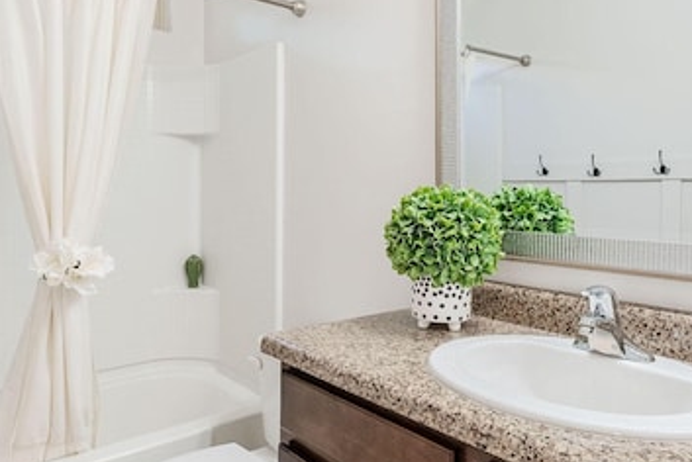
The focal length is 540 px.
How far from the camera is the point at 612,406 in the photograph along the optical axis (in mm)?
982

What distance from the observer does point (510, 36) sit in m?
1.32

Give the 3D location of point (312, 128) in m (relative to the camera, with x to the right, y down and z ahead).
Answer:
(-0.12, -0.39, 1.98)

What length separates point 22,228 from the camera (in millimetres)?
2310

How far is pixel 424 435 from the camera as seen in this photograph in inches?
33.5

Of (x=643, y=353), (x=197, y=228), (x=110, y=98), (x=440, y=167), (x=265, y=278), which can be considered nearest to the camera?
(x=643, y=353)

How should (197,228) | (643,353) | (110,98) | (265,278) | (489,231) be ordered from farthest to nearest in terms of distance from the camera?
1. (197,228)
2. (265,278)
3. (110,98)
4. (489,231)
5. (643,353)

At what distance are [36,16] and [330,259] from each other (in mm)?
1201

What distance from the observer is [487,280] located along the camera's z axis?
4.47ft

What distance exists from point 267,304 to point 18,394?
89cm

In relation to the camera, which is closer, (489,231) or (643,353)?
(643,353)

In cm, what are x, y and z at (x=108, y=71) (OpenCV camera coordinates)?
(-77, -53, 175)

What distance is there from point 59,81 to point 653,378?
1732 mm

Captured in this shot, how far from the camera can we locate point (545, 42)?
1.25 metres

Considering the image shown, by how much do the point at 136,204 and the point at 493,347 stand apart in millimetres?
2007

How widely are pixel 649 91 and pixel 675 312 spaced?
17.6 inches

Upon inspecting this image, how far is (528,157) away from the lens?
4.27 feet

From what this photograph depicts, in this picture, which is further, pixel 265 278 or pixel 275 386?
pixel 265 278

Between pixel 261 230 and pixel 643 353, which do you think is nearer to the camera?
pixel 643 353

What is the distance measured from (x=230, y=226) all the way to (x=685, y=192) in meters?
1.90

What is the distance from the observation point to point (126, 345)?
2562 mm

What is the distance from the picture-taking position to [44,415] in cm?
171

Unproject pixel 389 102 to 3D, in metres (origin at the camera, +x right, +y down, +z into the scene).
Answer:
(0.14, -0.41, 1.66)
